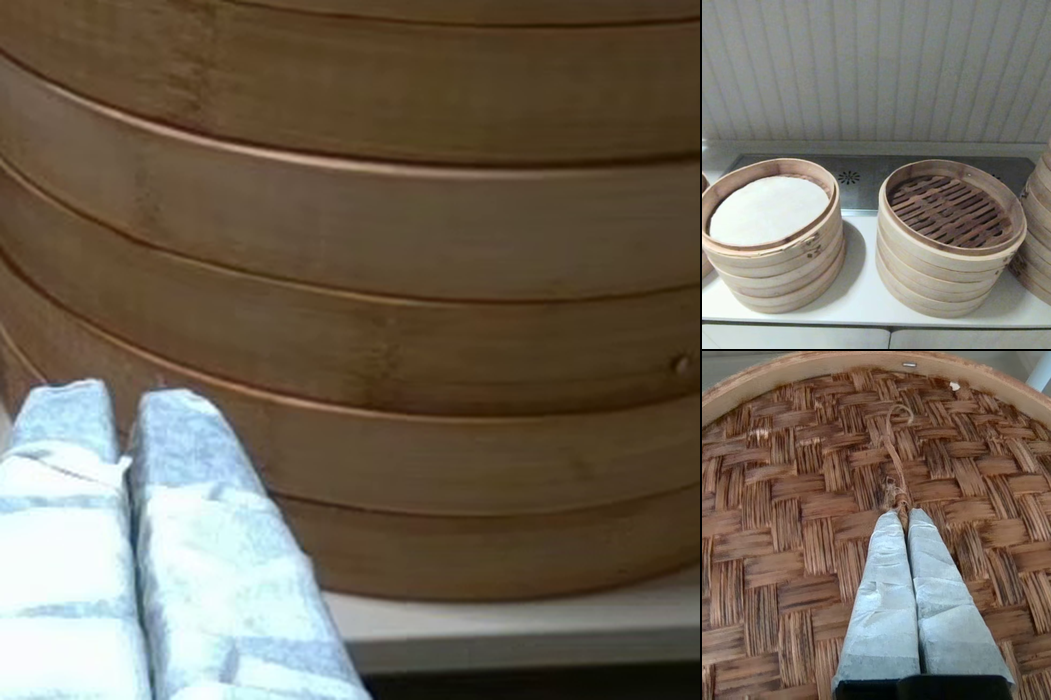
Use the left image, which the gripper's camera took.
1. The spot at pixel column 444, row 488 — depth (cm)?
33.9
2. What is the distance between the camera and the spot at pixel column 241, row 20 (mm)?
283
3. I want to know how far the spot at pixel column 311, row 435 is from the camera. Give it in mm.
332
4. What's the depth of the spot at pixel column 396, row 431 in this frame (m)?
0.329
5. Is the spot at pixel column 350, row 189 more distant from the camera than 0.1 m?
Yes.
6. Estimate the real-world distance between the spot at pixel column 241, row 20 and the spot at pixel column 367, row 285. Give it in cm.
6.2
